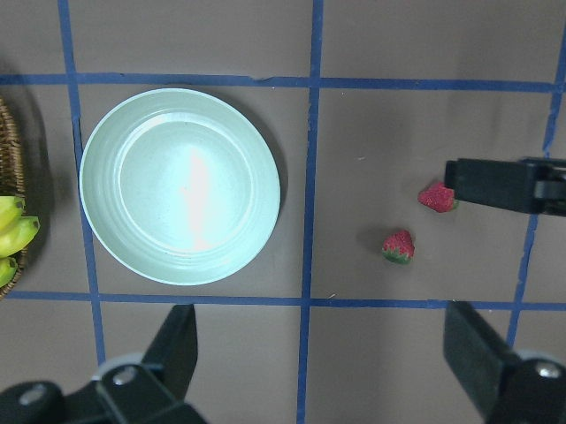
Q1. How wide is the strawberry @ x=398, y=251 from the gripper's point of view (centimetres)? Just the number.
A1. 3

